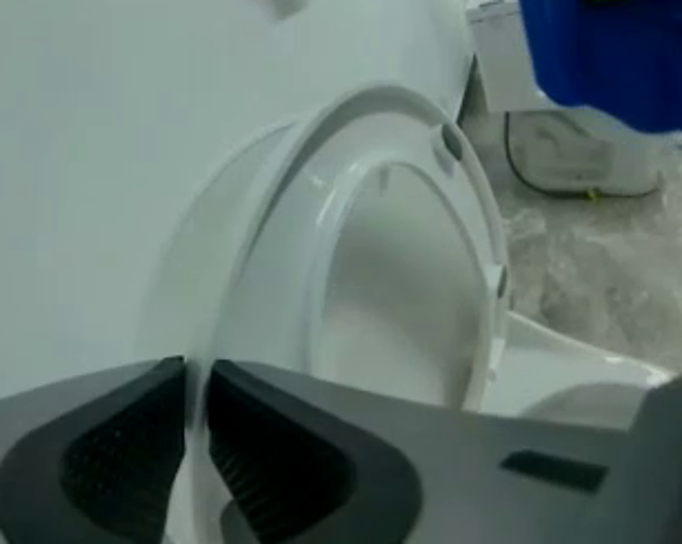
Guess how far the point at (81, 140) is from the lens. 26.2 centimeters
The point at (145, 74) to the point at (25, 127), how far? 16.6 centimeters
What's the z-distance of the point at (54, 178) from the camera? 24.7 centimeters
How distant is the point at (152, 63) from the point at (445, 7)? 165.4 centimeters
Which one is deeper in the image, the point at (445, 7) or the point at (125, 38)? The point at (445, 7)
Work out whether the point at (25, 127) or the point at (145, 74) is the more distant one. The point at (145, 74)
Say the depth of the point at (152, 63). 31.3 centimeters
